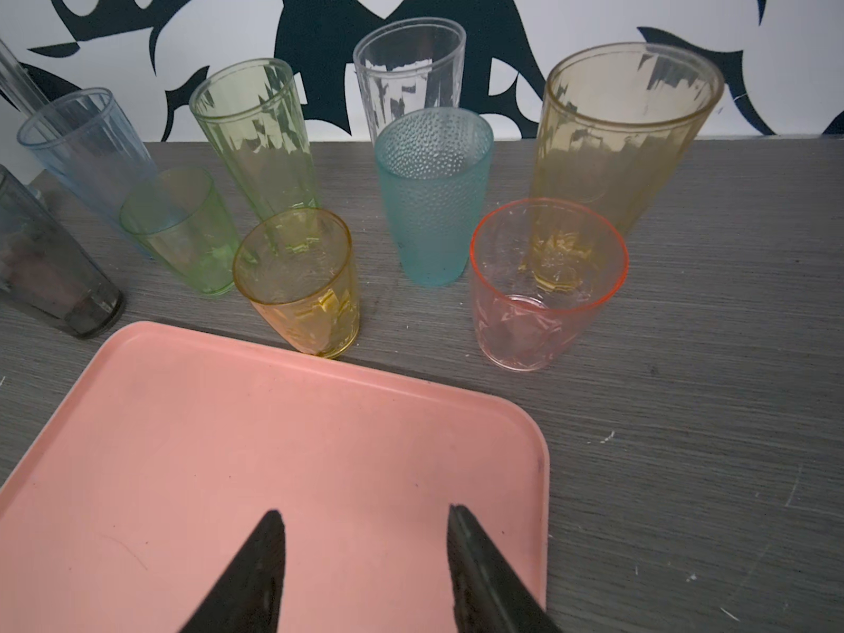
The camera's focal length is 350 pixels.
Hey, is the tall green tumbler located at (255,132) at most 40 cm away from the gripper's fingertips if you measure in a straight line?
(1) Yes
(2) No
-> (1) Yes
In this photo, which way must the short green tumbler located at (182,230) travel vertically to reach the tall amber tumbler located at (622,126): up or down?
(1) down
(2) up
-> (2) up
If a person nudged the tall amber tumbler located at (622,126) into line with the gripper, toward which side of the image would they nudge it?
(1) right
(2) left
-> (2) left
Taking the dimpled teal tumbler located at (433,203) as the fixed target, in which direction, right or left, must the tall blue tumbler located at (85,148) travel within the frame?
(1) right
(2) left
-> (1) right
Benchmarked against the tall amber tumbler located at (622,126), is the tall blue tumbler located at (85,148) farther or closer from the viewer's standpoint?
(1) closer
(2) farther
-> (2) farther
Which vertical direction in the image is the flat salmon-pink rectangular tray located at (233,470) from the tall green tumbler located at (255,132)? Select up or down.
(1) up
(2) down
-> (2) down
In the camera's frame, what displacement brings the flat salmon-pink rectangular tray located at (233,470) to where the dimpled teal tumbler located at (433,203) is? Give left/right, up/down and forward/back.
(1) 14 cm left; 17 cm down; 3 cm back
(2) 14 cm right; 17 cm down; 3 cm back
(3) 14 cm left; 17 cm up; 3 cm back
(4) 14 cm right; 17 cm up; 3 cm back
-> (4) 14 cm right; 17 cm up; 3 cm back
